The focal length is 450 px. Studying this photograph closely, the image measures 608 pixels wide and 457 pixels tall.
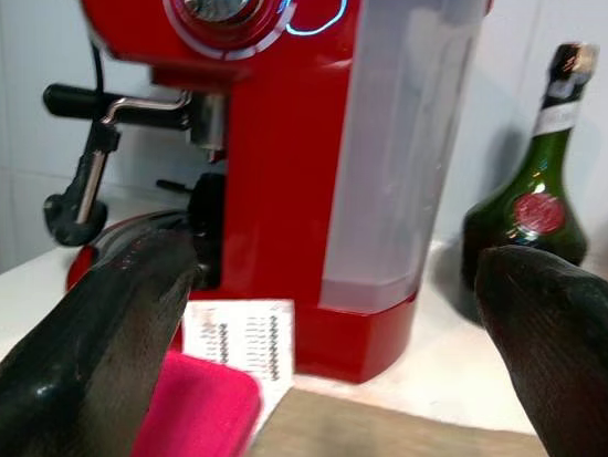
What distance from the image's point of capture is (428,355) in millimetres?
346

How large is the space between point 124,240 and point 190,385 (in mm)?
233

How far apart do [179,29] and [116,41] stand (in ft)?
0.126

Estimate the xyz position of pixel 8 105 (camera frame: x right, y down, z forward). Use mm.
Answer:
(-358, -149, 530)

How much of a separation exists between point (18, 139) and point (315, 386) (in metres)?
0.485

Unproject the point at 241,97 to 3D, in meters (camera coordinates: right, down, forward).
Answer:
(-0.036, -0.075, 0.255)

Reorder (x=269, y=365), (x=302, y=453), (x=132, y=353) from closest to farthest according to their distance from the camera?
(x=132, y=353)
(x=302, y=453)
(x=269, y=365)

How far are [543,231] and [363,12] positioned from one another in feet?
0.759

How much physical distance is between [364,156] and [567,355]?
19.2cm

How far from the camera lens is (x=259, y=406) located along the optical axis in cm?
17.5

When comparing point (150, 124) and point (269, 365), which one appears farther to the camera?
point (150, 124)

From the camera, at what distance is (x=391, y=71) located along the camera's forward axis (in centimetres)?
23.9

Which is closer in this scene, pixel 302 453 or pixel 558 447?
pixel 558 447

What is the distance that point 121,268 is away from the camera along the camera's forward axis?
0.235 ft

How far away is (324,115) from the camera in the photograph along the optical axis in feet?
0.813

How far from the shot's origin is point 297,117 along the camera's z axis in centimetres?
25.0

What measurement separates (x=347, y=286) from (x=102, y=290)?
21.9cm

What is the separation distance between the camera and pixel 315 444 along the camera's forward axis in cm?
24.1

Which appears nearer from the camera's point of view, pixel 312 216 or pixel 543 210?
pixel 312 216

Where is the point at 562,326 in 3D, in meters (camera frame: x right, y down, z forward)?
(0.041, 0.016, 0.072)

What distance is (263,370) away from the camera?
27.9cm

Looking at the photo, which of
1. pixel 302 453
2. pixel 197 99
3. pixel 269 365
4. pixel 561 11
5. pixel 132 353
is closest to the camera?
pixel 132 353

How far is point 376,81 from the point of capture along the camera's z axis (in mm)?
240
